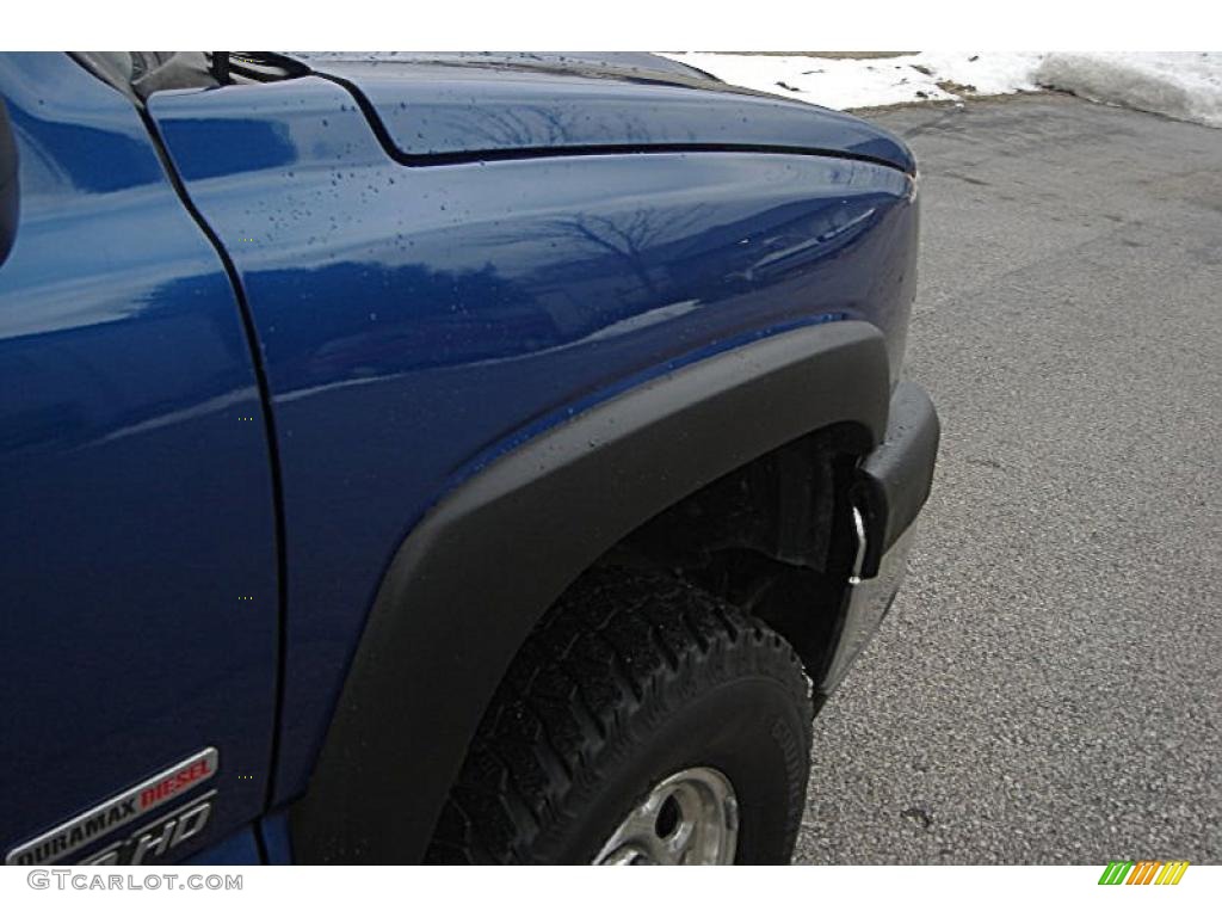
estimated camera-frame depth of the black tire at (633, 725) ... 8.9 feet.
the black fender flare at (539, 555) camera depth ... 8.2 feet.
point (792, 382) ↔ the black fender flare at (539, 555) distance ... 1.8 feet.
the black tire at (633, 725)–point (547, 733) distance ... 0.4 feet.
